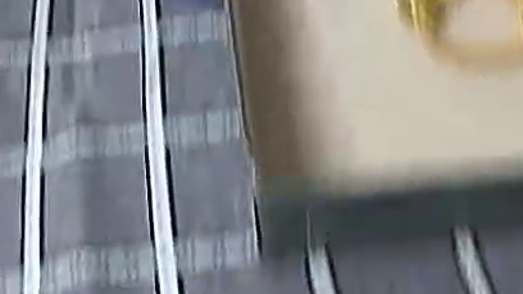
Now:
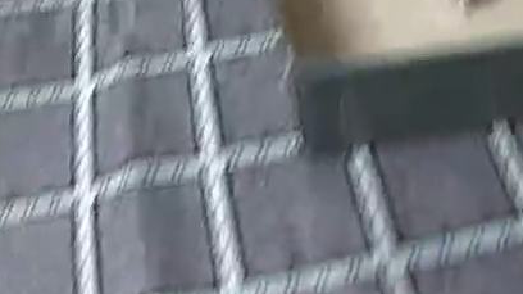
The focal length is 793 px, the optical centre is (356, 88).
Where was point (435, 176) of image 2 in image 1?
[394, 282]
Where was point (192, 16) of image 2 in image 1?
[150, 87]
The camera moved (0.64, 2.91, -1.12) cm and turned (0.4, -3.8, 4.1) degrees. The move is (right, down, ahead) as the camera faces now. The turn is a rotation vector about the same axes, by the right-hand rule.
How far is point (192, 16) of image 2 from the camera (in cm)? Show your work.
Same point in image 1: (150, 87)
Lens distortion: small
Without the rotation = (150, 87) rotated by (-0.4, 3.8, -4.1) degrees = (206, 105)
Parallax in y = 105 - 16 = 89 px
Pixels from centre = 105 - 88 = 17 px
Depth = (focal length * move down - pixels from centre * move ahead) / parallax = (793 * 2.91 - 17 * (-1.12)) / 89 = (2307.63 - (-19.04)) / 89 = 2326.67 / 89 = 26.1 cm
